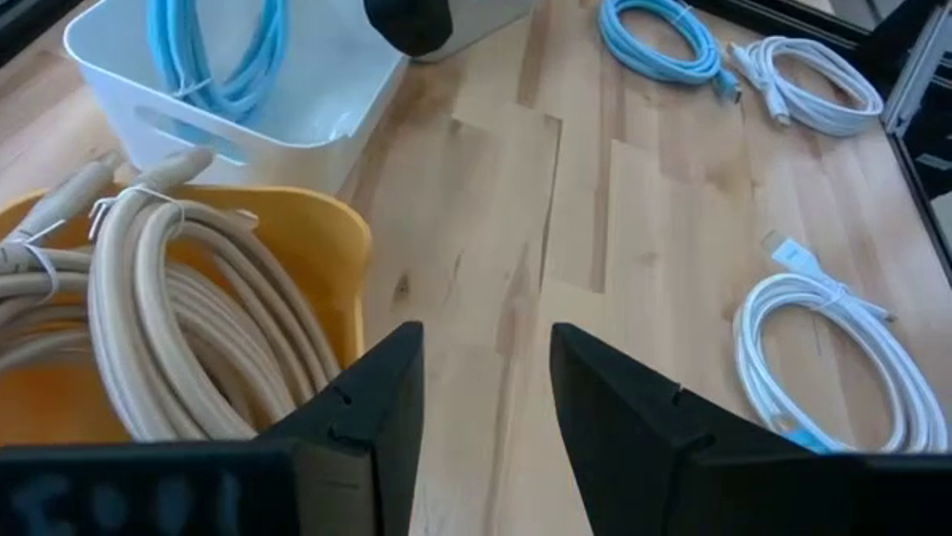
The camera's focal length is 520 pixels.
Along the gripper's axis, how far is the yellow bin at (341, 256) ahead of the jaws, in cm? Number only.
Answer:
12.9
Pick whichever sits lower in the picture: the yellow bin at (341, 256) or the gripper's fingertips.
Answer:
the gripper's fingertips
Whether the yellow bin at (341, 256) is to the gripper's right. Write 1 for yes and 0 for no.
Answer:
0
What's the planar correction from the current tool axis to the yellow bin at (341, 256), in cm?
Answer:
5.8 left, 2.9 down
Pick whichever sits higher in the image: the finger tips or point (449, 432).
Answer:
the finger tips
